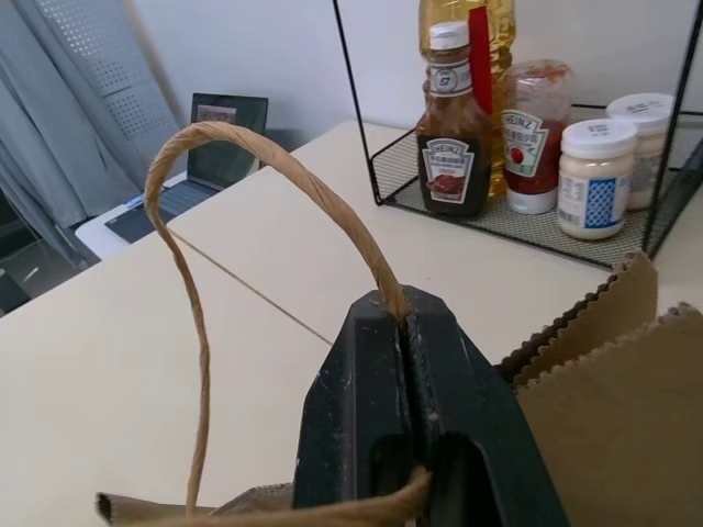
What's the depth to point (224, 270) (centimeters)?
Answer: Estimated at 52.4 centimeters.
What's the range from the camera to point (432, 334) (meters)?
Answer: I'd say 0.071 meters.
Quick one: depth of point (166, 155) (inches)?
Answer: It's roughly 3.9 inches from the lens.
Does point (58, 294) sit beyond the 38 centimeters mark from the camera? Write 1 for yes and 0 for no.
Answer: 1
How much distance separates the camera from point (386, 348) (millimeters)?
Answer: Roughly 69 millimeters.
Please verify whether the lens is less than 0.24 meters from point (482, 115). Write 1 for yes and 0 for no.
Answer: 0
